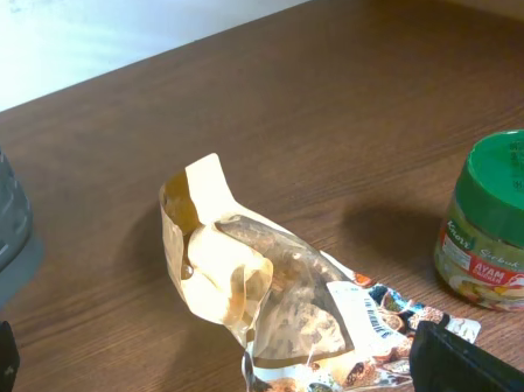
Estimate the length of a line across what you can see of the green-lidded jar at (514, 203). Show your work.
Real span ~ 10.1 cm
Opposite edges: (514, 130), (514, 309)
Apparent span = 309 - 130 = 179 px
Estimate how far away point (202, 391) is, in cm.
22.1
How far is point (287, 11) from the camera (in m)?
0.625
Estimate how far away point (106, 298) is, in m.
0.281
